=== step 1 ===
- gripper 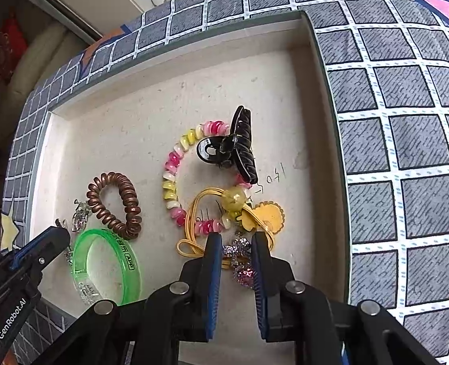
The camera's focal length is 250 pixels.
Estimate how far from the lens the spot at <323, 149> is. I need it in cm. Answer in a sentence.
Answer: The spot at <323, 149> sits about 13.5 centimeters away.
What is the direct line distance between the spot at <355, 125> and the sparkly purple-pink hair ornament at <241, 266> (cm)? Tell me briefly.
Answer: Looks like 10.7 centimeters.
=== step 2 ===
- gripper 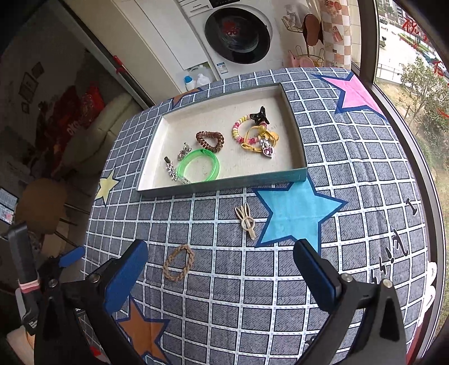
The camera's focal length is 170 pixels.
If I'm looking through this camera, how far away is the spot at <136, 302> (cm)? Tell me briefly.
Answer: Close to 24.4 centimeters.
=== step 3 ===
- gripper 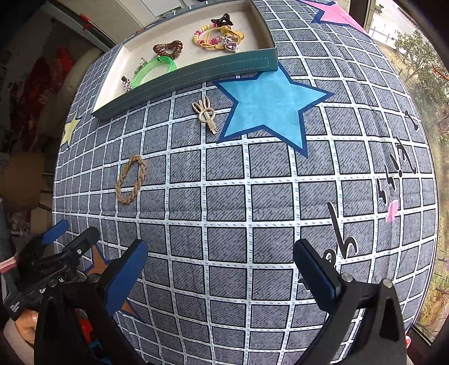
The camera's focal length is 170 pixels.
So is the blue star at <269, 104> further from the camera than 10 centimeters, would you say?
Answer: Yes
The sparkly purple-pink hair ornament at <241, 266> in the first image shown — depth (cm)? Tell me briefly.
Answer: About 13.2 centimeters from the camera.
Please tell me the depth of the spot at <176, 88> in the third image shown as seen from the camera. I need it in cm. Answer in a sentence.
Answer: I'd say 19.2 centimeters.
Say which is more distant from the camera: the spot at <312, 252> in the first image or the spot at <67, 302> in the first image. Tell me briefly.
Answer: Probably the spot at <67, 302> in the first image.
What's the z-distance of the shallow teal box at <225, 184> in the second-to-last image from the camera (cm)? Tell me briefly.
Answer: About 25.2 centimeters from the camera.
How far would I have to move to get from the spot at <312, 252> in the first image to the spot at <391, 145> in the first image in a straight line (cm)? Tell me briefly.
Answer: Roughly 7.9 centimeters.
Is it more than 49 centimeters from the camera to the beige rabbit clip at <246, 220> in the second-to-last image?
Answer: No
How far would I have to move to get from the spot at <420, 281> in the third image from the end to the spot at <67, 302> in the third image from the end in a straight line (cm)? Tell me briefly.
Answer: Around 29.9 centimeters.
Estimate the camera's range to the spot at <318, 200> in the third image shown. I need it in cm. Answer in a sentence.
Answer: I'd estimate 13.6 centimeters.
